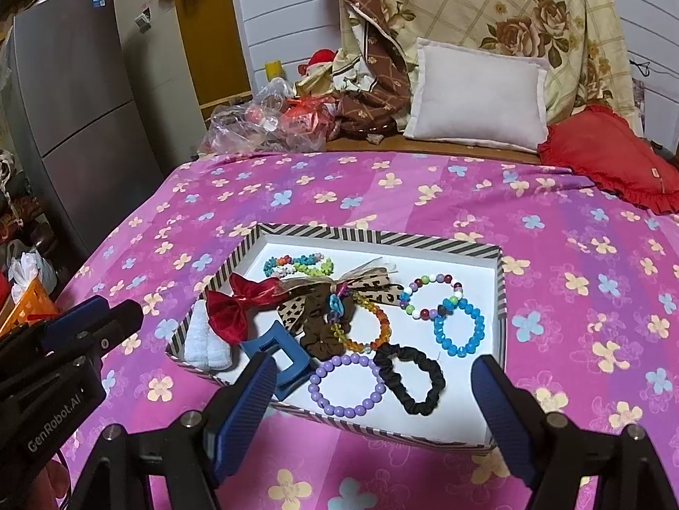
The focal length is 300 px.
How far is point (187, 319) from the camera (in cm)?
29.9
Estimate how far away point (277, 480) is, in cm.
20.6
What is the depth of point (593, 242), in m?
0.37
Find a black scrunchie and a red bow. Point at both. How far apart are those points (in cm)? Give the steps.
Black scrunchie: pixel (434, 379), depth ≈ 23.8 cm
Red bow: pixel (232, 306), depth ≈ 30.5 cm
Offset across the image ≈ 21.1 cm
Depth offset = 30.5 − 23.8 = 6.7 cm
Total distance = √(offset across the image² + depth offset²) = √(21.1² + 6.7²) = 22.1 cm
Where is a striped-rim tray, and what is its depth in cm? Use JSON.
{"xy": [385, 236], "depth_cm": 36.8}
